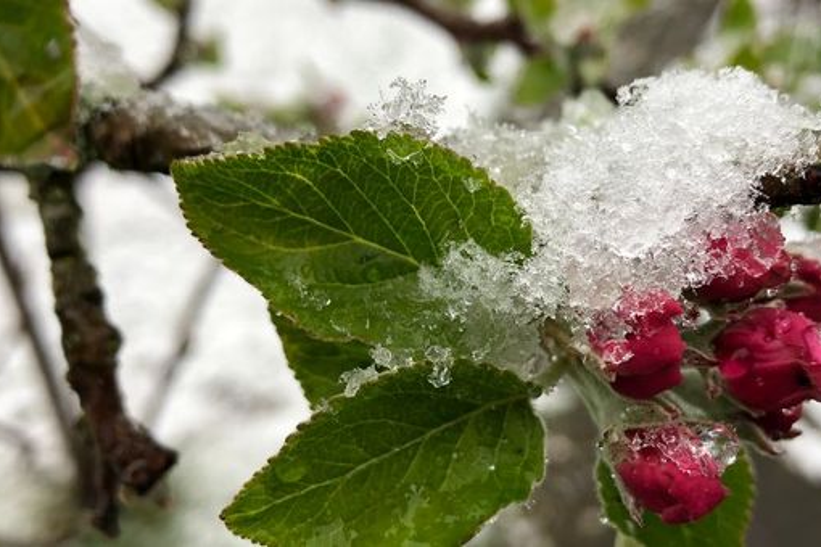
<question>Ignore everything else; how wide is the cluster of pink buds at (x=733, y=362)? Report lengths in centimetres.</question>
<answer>3.3 centimetres</answer>
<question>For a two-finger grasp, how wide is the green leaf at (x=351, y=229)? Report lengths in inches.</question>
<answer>0.9 inches</answer>
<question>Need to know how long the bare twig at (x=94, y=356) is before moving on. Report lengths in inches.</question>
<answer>2.0 inches</answer>
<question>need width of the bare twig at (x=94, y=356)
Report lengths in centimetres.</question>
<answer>0.7 centimetres</answer>
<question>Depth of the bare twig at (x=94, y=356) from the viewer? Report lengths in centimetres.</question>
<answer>24.4 centimetres</answer>
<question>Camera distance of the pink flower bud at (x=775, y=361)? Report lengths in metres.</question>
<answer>0.194 metres</answer>
